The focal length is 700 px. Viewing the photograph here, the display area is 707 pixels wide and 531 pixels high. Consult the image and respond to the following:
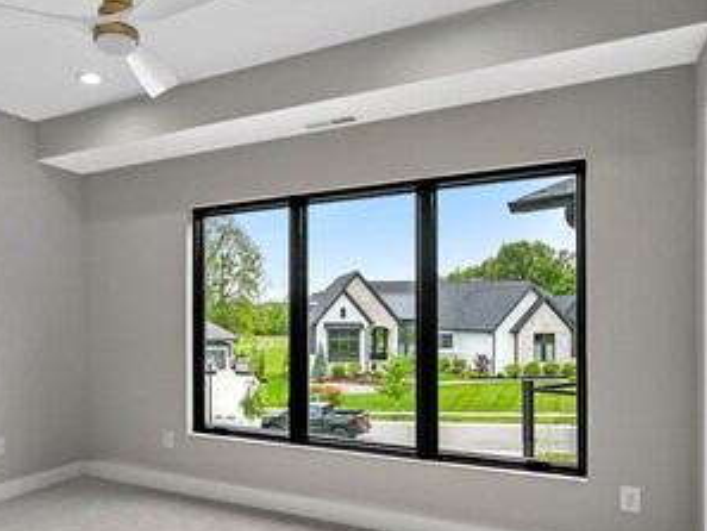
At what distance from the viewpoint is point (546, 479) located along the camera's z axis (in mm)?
3707

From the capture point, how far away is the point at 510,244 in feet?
13.1

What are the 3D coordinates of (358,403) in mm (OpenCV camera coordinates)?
(7, 835, 4283)

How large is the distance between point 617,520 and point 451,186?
6.07 ft

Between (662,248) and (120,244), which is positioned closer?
(662,248)

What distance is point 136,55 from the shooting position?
2.75 meters

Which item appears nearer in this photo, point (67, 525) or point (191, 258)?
point (67, 525)

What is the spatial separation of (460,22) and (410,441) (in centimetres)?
221

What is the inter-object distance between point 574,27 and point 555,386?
1733 mm

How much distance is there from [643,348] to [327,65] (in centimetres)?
202

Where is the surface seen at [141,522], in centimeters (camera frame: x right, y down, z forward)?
(-122, 150, 384)

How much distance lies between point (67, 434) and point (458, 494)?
2703mm

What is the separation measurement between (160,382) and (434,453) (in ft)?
6.18

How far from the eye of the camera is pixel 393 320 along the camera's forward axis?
13.9 feet

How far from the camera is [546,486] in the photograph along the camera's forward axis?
12.1 ft

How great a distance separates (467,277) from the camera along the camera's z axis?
4065mm

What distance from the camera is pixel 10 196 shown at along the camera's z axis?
430 centimetres

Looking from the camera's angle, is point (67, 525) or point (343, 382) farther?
point (343, 382)

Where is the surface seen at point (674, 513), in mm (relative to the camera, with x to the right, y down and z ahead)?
(1390, 1121, 3481)

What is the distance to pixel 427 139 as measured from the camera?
4.04m

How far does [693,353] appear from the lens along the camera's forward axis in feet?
11.5
